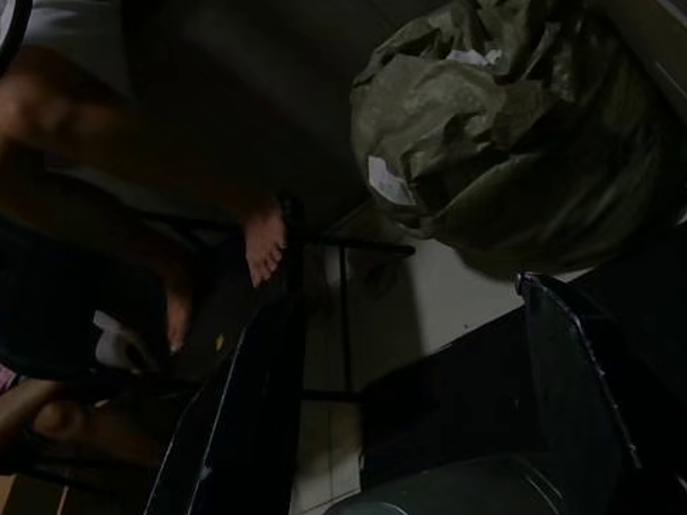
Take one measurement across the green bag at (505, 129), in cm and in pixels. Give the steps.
Real size ≈ 56.6 cm
Endpoints: (422, 16), (601, 260)
Size in pixels = √((601 - 422)² + (260 - 16)²) = 303 px
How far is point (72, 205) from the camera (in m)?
1.073
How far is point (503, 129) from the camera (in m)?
0.845
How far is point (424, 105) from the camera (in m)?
0.922
